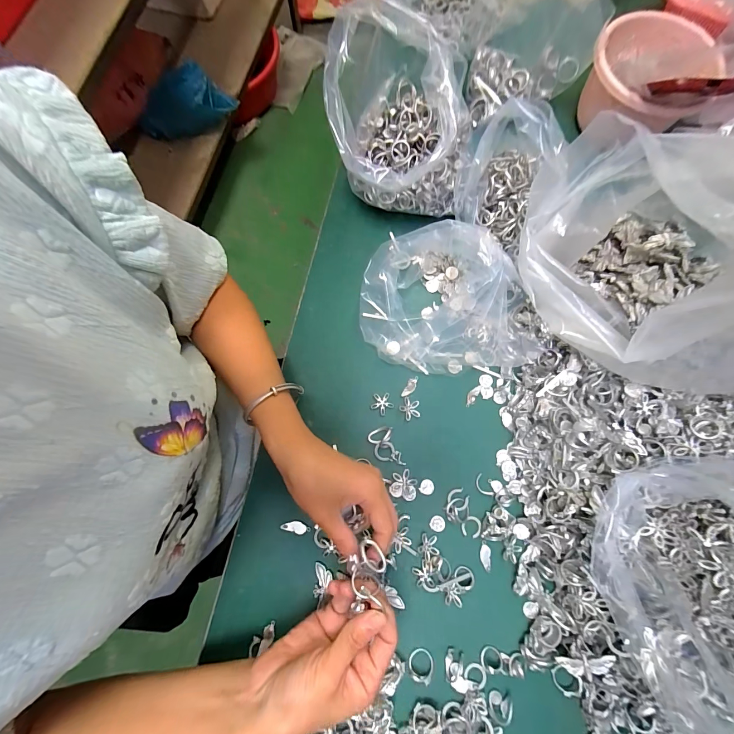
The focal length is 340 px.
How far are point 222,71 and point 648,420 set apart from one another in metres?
1.468

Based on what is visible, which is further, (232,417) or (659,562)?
(232,417)

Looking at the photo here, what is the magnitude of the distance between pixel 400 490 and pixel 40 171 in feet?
1.181

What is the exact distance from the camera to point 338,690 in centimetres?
23.3

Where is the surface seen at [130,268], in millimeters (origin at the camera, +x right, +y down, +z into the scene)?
(-156, -65, 226)

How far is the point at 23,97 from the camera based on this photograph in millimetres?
172

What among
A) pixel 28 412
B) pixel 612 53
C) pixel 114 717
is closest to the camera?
pixel 28 412

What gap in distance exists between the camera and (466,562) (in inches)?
13.87

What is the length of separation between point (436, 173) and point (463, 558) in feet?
1.381

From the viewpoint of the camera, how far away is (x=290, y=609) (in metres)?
0.336

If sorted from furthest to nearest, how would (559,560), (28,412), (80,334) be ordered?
1. (559,560)
2. (80,334)
3. (28,412)

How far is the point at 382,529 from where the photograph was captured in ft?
0.901

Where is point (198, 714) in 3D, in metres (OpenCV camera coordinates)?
(-0.121, 0.249, 0.245)

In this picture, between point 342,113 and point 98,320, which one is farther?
point 342,113

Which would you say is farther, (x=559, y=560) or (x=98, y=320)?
(x=559, y=560)

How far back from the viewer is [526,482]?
359 millimetres

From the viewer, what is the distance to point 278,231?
124.0cm

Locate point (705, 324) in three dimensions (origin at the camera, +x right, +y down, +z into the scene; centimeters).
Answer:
(24.4, -3.1, 24.7)

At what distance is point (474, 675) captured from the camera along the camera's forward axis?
1.079 ft

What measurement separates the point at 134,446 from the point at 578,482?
364 millimetres

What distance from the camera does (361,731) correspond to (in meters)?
0.306

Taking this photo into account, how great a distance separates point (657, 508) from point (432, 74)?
1.420 feet

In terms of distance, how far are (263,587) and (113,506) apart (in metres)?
0.205
